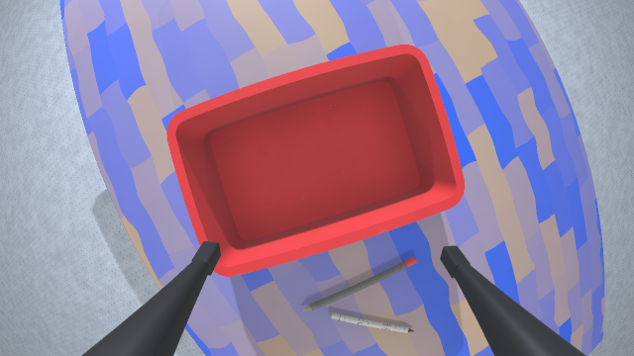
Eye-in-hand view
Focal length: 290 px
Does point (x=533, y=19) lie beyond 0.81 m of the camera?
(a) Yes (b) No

a

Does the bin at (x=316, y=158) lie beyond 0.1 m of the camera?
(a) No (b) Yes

b

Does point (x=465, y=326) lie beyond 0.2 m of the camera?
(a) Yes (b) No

a

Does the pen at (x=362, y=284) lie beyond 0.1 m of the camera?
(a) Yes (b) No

a

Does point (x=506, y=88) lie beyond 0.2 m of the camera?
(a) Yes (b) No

a

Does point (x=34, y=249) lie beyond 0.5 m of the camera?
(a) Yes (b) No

a

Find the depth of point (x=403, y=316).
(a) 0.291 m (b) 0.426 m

a

